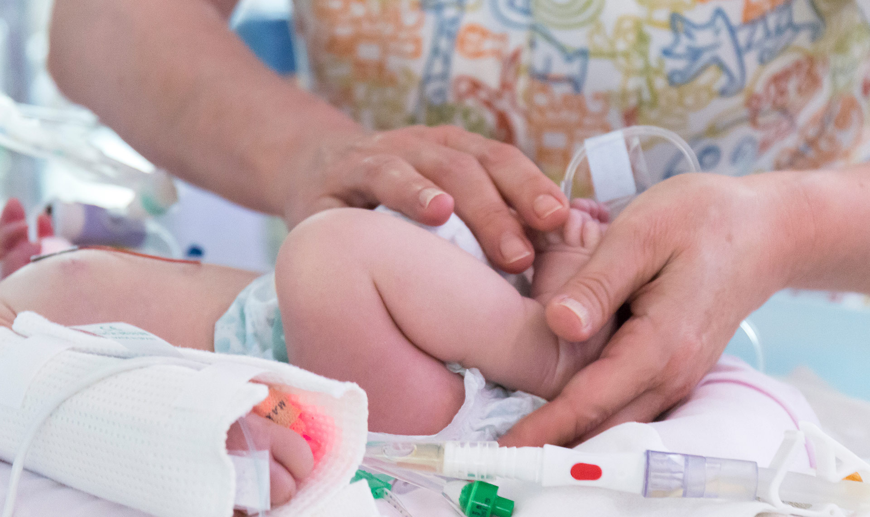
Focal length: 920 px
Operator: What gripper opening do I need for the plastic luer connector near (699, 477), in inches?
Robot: Approximately 0.5 in
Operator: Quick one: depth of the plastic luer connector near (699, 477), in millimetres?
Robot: Approximately 308 mm
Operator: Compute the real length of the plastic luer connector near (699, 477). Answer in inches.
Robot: Approximately 1.5 in
